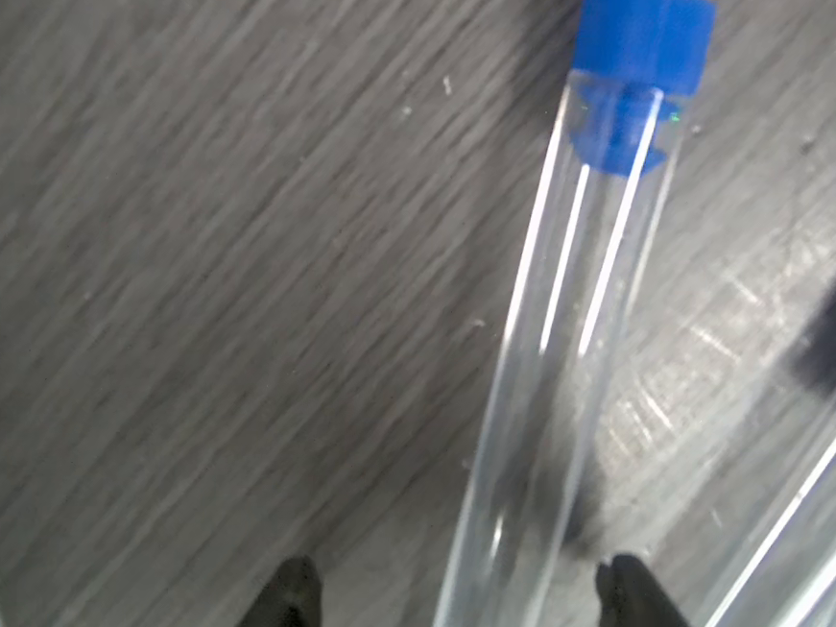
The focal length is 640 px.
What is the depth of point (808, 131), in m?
0.088
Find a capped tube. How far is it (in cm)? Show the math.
Location: (547, 354)
Edge pixels: (487, 398), (600, 426)
Size in pixels = √((600 − 487)² + (426 − 398)²) = 116 px
Physical size ≈ 1.8 cm
Depth = focal length × physical size / size in pixels = 640 × 1.8 / 116 = 9.9 cm
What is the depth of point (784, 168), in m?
0.089
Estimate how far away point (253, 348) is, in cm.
9.2
